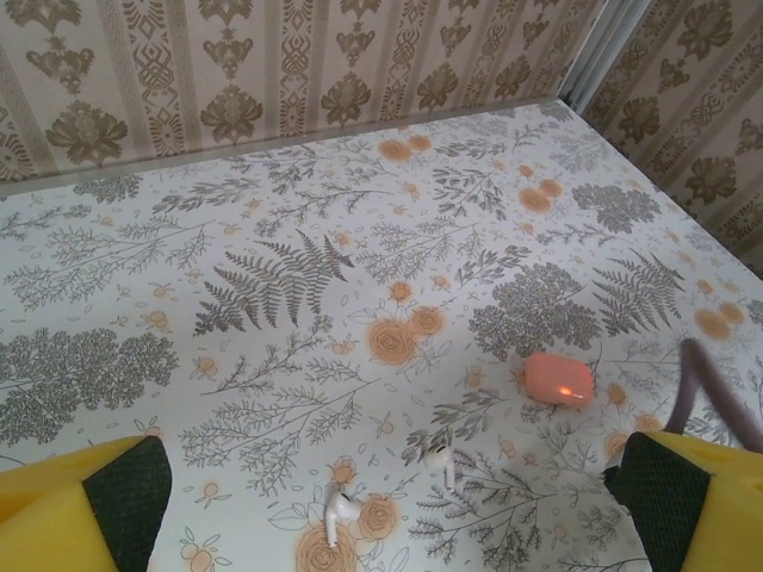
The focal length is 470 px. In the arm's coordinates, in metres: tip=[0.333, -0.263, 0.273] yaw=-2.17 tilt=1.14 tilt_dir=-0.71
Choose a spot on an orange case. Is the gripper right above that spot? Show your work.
Orange case: pixel (557, 377)
Going straight down, the gripper lands: below the image
Gap right in the image ≈ 0.197 m
Gap up in the image ≈ 0.155 m
Image right, in the arm's axes = (cos(yaw), sin(yaw)) = (cos(-2.17), sin(-2.17)) = (-0.564, -0.826)
Image up, in the arm's axes = (-sin(yaw), cos(yaw)) = (0.826, -0.564)
Move = gap right * image right + gap up * image up = 0.197 * (-0.564, -0.826) + 0.155 * (0.826, -0.564) = (0.017, -0.250) m
Target = tip + move = (0.333, -0.263) + (0.017, -0.250) = (0.350, -0.513) m
Distance to move = sqrt(0.017^2 + (-0.250)^2) = 0.251 m
Lined up (within 0.02 m)? 0.251 >= 0.02, so no
